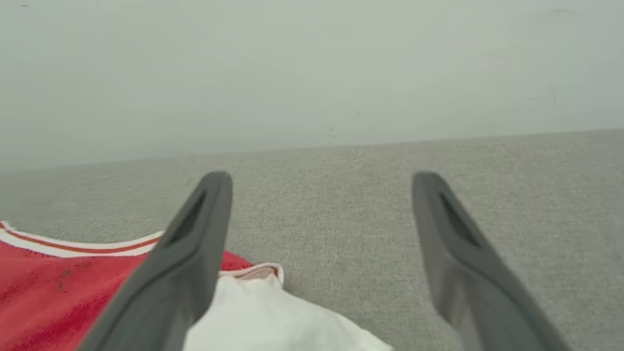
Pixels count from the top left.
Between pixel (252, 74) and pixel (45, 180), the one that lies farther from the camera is pixel (252, 74).
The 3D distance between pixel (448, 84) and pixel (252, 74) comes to 9.6 in.
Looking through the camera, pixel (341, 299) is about 9.9 in away.
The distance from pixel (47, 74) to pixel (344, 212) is 20.7 in.
